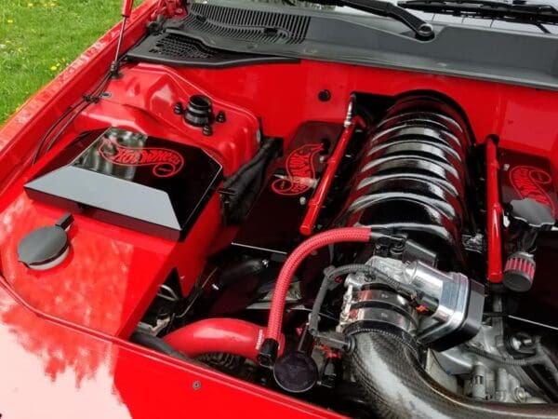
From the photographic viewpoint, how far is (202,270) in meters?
1.56

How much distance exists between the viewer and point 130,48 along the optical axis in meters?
1.92

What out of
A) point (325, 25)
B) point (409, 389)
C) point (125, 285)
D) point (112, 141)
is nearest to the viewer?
point (409, 389)

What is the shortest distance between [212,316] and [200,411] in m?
0.46

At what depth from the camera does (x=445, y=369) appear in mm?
1302

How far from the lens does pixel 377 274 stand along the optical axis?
1030mm

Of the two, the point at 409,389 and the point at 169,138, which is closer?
the point at 409,389

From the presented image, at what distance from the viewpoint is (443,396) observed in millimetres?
985

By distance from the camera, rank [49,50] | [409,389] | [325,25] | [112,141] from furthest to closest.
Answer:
[49,50] → [325,25] → [112,141] → [409,389]

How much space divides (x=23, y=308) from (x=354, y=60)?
1187 millimetres

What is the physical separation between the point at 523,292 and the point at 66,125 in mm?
1316

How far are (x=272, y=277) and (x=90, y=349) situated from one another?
517 mm

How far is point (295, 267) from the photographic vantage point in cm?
111

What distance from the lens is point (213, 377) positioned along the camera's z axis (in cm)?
102

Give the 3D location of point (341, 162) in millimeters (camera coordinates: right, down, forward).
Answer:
(202, -151, 1741)

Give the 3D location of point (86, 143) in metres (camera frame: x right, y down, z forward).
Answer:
(-0.53, -0.18, 1.49)

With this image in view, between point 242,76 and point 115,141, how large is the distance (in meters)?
0.57

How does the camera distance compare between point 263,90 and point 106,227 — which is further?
point 263,90

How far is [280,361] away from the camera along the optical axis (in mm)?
1091

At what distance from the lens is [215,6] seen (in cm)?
196

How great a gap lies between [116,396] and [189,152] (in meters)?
0.71

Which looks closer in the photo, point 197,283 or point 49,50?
point 197,283

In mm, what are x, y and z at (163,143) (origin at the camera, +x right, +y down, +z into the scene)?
(-324, -183, 1516)
